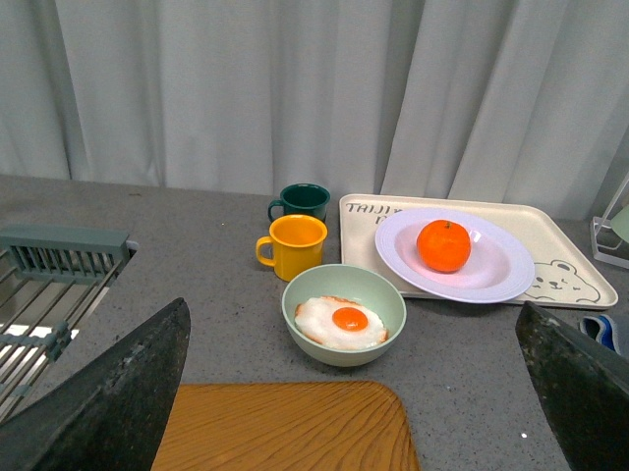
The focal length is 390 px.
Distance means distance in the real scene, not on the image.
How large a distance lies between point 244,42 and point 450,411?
0.57m

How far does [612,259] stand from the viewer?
24.30 inches

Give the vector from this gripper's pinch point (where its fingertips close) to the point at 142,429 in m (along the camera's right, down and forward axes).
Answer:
(-0.045, 0.019, -0.024)

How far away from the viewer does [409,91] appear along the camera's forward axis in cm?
61.0

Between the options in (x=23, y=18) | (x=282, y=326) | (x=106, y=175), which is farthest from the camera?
(x=106, y=175)

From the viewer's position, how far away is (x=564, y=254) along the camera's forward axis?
628 mm

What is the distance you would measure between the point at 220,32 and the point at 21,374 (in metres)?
0.53

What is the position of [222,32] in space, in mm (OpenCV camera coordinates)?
(-138, -316, 590)

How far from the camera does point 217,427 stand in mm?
345

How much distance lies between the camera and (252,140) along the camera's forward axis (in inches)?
26.96

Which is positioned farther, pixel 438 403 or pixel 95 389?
pixel 438 403

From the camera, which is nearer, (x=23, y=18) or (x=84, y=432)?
(x=84, y=432)

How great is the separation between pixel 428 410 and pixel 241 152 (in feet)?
1.69

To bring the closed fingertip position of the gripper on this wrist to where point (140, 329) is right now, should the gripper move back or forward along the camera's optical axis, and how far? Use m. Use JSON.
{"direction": "back", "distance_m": 0.018}

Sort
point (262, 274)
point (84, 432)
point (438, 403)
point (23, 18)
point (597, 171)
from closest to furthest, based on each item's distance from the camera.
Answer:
point (84, 432) → point (438, 403) → point (262, 274) → point (23, 18) → point (597, 171)

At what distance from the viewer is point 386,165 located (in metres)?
0.71

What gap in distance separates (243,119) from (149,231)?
0.792ft

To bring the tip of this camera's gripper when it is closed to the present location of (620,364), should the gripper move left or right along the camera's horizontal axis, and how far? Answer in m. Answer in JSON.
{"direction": "right", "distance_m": 0.048}

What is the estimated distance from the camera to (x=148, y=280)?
1.732ft

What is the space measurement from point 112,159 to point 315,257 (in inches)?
18.18

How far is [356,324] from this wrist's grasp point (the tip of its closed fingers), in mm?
348

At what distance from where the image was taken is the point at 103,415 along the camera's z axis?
2.56 inches

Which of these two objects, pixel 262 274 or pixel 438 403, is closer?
pixel 438 403

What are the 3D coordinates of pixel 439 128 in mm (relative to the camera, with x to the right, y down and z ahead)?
(210, -189, 652)

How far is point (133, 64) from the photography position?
63.6 centimetres

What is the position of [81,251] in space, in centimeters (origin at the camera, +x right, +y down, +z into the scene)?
(-35.8, 1.6, 59.9)

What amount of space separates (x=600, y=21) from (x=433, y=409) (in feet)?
1.91
